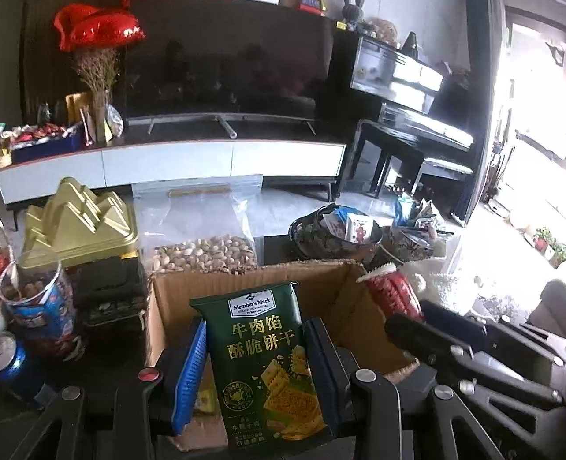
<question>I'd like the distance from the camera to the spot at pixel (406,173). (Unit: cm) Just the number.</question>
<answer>168.2</answer>
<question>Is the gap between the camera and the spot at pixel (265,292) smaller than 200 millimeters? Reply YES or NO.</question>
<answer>YES</answer>
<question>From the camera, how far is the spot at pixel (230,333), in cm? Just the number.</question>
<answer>10.8</answer>
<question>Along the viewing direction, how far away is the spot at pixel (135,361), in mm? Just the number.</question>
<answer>294</answer>
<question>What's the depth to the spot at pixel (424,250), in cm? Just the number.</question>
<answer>54.1</answer>
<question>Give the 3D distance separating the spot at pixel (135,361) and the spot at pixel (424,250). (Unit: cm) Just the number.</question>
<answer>58.4</answer>
